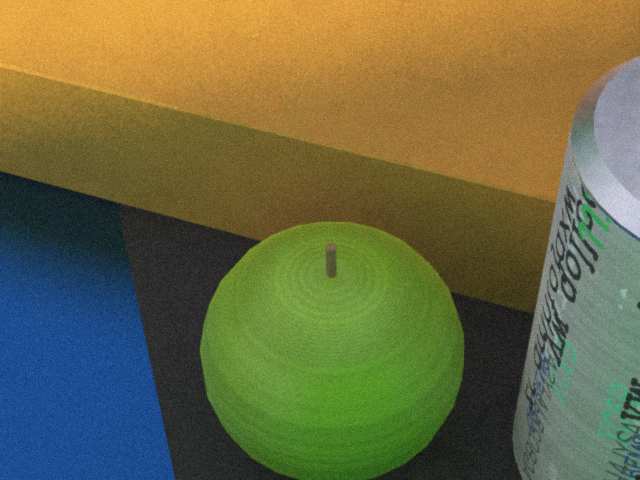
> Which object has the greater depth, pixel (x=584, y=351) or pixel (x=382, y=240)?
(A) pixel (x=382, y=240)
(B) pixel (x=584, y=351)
A
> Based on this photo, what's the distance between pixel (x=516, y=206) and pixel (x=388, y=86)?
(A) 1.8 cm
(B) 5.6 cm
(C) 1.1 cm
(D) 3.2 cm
B
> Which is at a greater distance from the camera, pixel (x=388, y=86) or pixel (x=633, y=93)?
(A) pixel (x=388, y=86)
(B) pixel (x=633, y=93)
A
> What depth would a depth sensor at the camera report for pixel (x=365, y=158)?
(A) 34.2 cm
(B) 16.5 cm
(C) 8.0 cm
A
